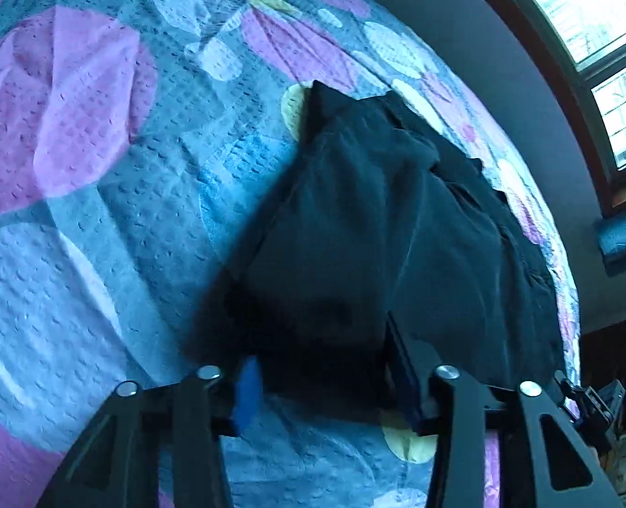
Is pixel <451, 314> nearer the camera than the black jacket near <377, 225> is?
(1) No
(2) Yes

(1)

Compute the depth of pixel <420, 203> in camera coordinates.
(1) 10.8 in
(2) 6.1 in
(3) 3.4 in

(2)

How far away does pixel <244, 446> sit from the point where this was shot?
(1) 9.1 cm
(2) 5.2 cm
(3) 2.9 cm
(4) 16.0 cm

(1)

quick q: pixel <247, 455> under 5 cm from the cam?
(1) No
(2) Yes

(1)

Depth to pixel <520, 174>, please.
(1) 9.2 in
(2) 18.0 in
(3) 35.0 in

(2)

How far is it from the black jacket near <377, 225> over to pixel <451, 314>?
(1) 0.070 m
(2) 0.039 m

(1)

